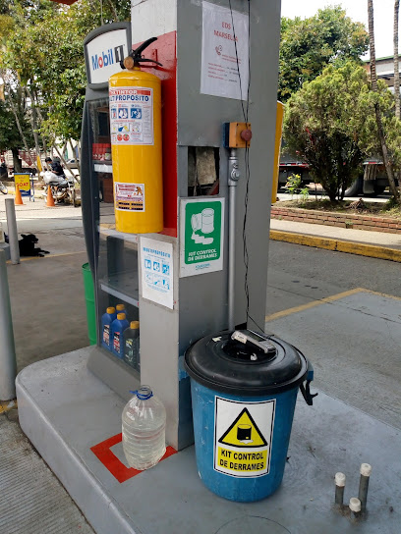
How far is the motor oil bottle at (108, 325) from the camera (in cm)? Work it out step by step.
Edges: (110, 306), (104, 348)
True span ≈ 31.4 cm
Span in the image = √((110 - 104)² + (348 - 306)²) = 42 px
Focal length ≈ 420 px
Distance = focal length · true span / span in the image = 420 · 31.4 / 42 = 314.0 cm
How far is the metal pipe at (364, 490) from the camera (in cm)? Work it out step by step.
Edges: (368, 463), (361, 511)
True span ≈ 21.3 cm
Span in the image = √((368 - 361)² + (511 - 463)²) = 49 px
Distance = focal length · true span / span in the image = 420 · 21.3 / 49 = 182.6 cm
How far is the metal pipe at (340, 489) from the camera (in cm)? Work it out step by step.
Edges: (339, 472), (339, 507)
True span ≈ 15.7 cm
Span in the image = 507 - 472 = 35 px
Distance = focal length · true span / span in the image = 420 · 15.7 / 35 = 188.4 cm
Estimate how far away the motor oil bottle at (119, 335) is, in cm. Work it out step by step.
Edges: (123, 312), (116, 356)
True span ≈ 31.2 cm
Span in the image = √((123 - 116)² + (356 - 312)²) = 45 px
Distance = focal length · true span / span in the image = 420 · 31.2 / 45 = 291.2 cm
